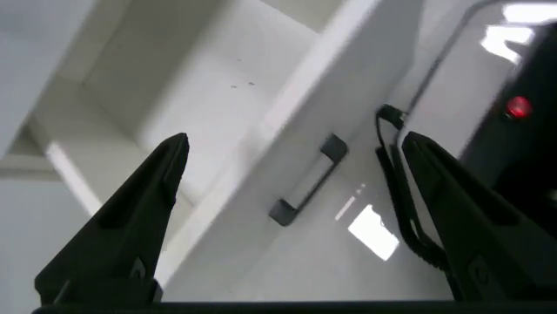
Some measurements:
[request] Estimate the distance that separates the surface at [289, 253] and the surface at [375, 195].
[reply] 26 cm.
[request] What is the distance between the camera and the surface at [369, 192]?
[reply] 70 cm.
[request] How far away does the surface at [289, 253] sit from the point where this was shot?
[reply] 73 cm.
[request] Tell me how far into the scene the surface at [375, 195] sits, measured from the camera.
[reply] 70 cm.
